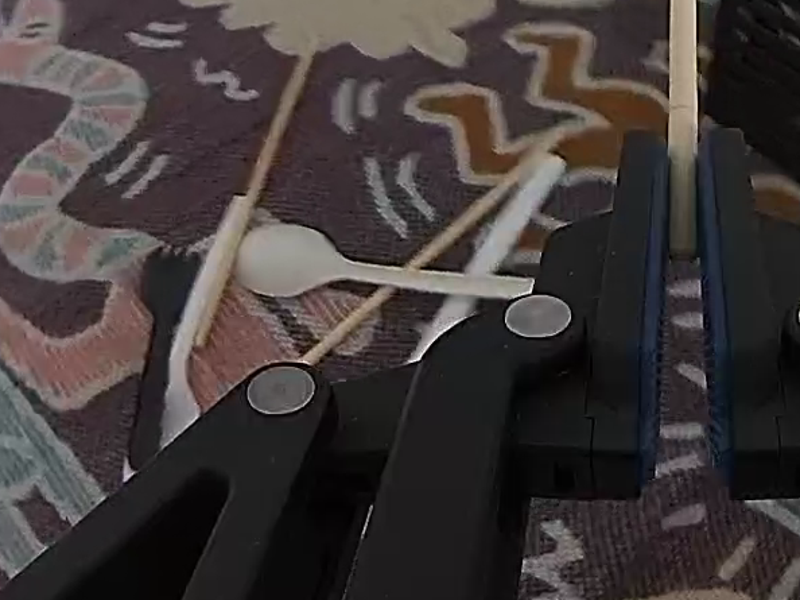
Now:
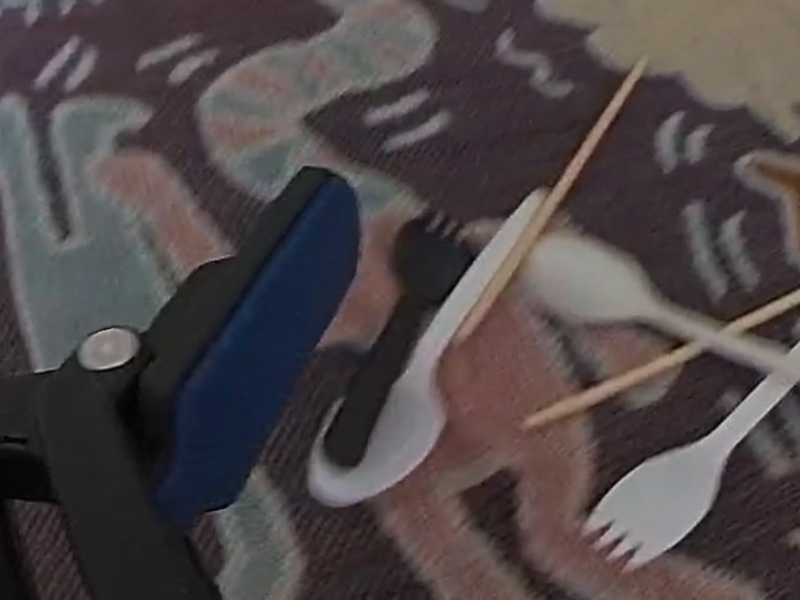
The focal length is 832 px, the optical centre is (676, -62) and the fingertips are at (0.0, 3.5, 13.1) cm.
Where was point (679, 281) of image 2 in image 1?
[366, 233]
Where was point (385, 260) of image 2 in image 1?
[137, 298]
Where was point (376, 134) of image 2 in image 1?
[117, 190]
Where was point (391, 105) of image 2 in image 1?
[123, 163]
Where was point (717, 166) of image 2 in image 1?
[389, 115]
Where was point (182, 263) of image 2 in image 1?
[13, 356]
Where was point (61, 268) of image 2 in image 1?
out of view
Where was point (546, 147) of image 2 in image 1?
[244, 150]
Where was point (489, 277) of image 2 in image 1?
[208, 287]
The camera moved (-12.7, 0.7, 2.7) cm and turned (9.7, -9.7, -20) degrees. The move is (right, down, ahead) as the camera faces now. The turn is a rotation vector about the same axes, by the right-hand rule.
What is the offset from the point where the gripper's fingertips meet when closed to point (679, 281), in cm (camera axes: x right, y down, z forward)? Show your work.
Match in image 1: (366, 233)
Lens distortion: too large to triangulate
Estimated depth ≈ 30.1 cm
Right of the camera ≈ 0.1 cm
Down from the camera ≈ 13.2 cm
Offset = (right, down, depth) − fingertips = (0.1, 13.2, 30.1) − (0.0, 3.5, 13.1) = (0.1, 9.7, 17.0) cm
Between the fingers? no
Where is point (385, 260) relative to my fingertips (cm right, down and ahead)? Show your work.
Match in image 1: (137, 298)
Lens distortion: too large to triangulate
Estimated depth ≈ 27.0 cm
Right of the camera ≈ -10.4 cm
Down from the camera ≈ 11.6 cm
Offset = (right, down, depth) − fingertips = (-10.4, 11.6, 27.0) − (0.0, 3.5, 13.1) = (-10.4, 8.1, 13.9) cm
Between the fingers? no
